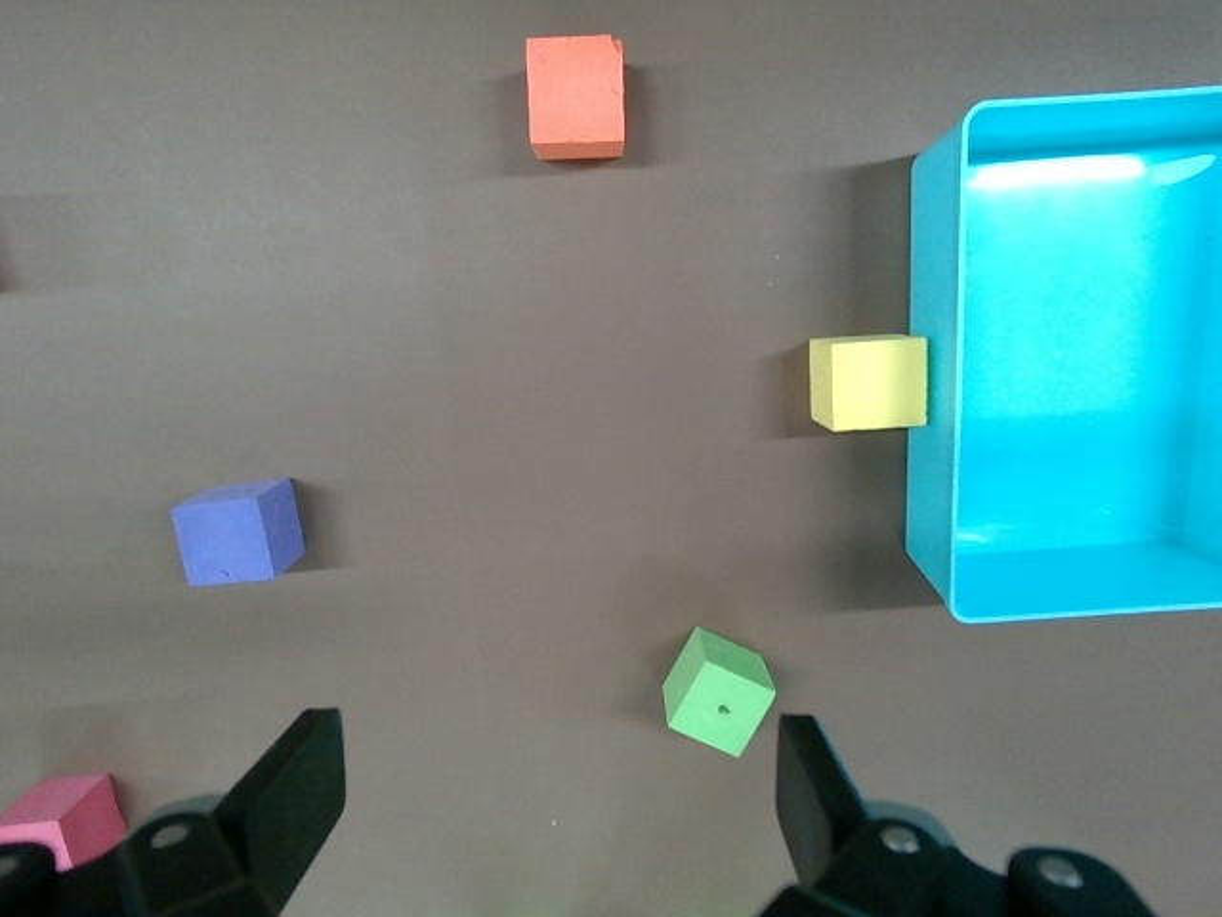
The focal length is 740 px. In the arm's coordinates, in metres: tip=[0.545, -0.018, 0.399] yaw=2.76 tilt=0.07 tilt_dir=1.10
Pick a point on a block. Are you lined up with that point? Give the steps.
Block: at (718, 688)
Where the gripper would land: (599, 444)
Offset right in the image ~ 0.084 m
Offset up in the image ~ -0.170 m
Image right, in the arm's axes = (cos(yaw), sin(yaw)) = (cos(2.76), sin(2.76)) = (-0.928, 0.372)
Image up, in the arm's axes = (-sin(yaw), cos(yaw)) = (-0.372, -0.928)
Move = offset right * image right + offset up * image up = 0.084 * (-0.928, 0.372) + (-0.170) * (-0.372, -0.928) = (-0.015, 0.189) m
Goal = tip + move = (0.545, -0.018) + (-0.015, 0.189) = (0.530, 0.171) m
Distance to move = sqrt((-0.015)**2 + 0.189**2) = 0.190 m
Lined up (within 0.02 m)? 0.190 >= 0.02, so no
